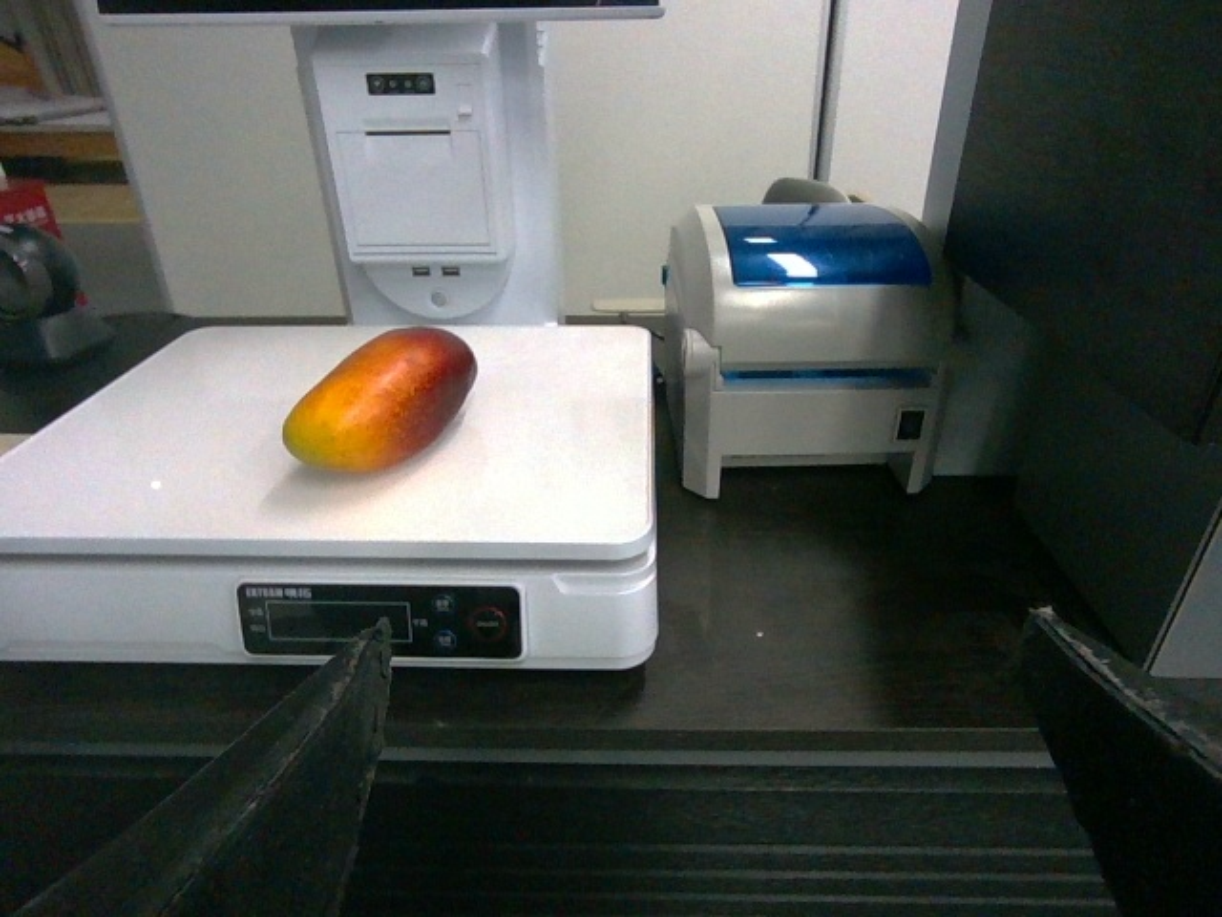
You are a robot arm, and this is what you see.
Q: Which side of the image has the mango in it, right or left?
A: left
Q: If the arm reached for the image centre instead of the mango, which way would it need to shift to reach the mango, left or right?
A: left
